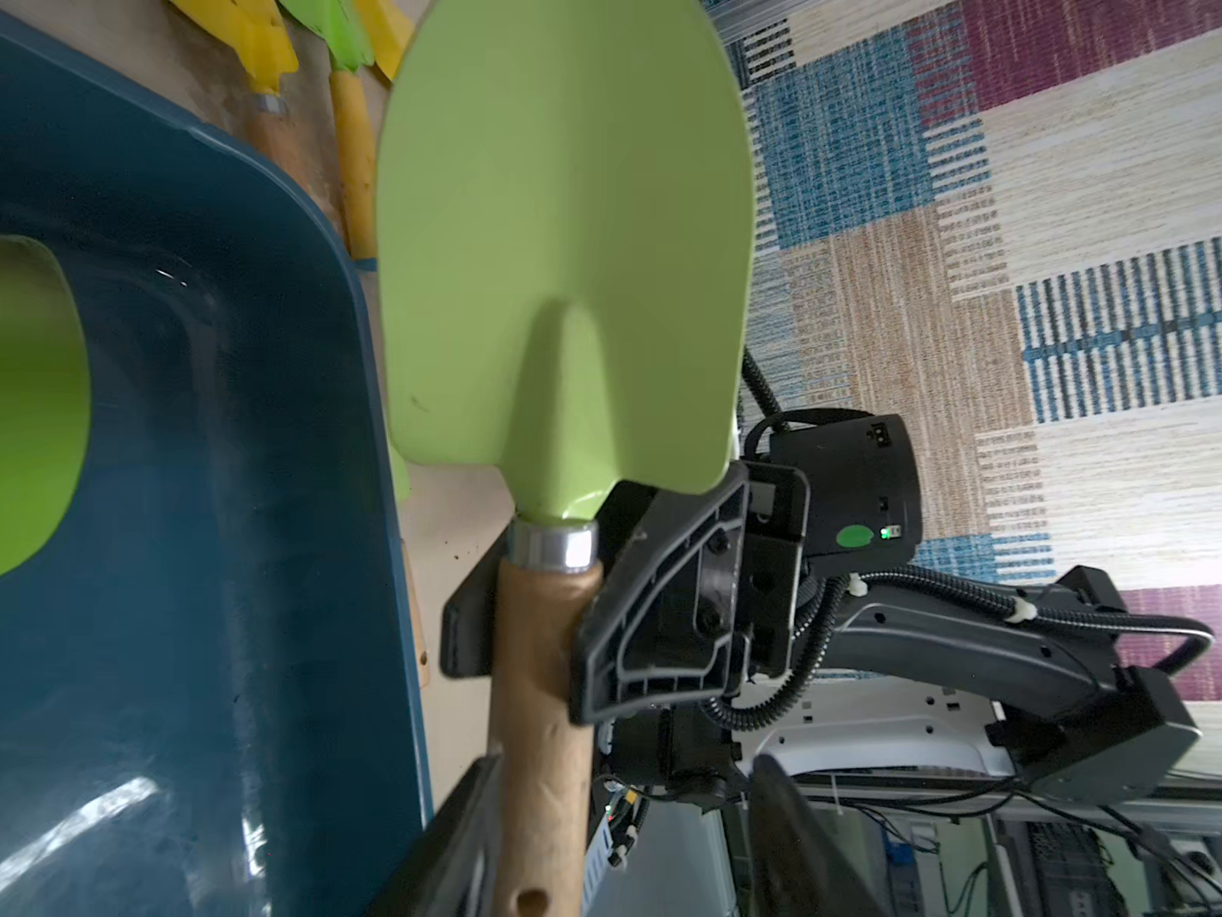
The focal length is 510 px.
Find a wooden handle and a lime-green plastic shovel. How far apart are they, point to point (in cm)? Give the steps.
Wooden handle: at (541, 600), depth ≈ 10.8 cm
Lime-green plastic shovel: at (567, 176), depth ≈ 9.2 cm
Gap in the image plane ≈ 7.6 cm
Depth gap = 10.8 - 9.2 = 1.6 cm
Distance = √(gap in the image plane² + depth gap²) = √(7.6² + 1.6²) = 7.8 cm
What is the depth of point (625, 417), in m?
0.108
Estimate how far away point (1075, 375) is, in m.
0.565
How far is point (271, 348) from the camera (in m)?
0.219
